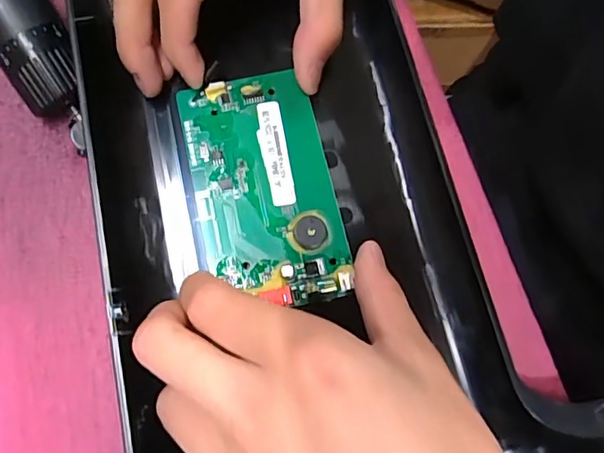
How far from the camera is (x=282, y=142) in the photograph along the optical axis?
23.9 cm

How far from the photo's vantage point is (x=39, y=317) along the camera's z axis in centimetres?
22.3

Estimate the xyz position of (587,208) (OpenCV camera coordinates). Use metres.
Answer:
(0.170, -0.012, 0.332)

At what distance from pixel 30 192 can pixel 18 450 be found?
108 mm

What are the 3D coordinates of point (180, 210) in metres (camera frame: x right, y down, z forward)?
(-0.055, -0.008, 0.235)

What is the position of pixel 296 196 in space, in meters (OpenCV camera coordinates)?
(-0.003, -0.013, 0.234)

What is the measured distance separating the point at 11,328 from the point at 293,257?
123 millimetres

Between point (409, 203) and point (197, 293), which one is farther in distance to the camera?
point (409, 203)

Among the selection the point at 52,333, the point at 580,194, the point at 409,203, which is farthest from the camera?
the point at 580,194

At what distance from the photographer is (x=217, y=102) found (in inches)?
9.46

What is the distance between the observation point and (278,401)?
15.5 centimetres

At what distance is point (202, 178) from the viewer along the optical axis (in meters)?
0.233

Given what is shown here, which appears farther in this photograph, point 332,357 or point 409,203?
point 409,203

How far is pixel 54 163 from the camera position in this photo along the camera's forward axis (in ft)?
0.789

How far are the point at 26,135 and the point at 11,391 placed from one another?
0.114 m

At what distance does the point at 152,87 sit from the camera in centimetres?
23.1

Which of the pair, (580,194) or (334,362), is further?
(580,194)

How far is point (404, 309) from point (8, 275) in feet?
0.551

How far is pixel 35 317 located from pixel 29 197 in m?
0.054

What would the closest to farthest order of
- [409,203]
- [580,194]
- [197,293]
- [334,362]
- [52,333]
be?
[334,362], [197,293], [52,333], [409,203], [580,194]

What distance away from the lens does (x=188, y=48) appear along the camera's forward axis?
222mm

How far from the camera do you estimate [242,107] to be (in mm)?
241

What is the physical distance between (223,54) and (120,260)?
128 mm
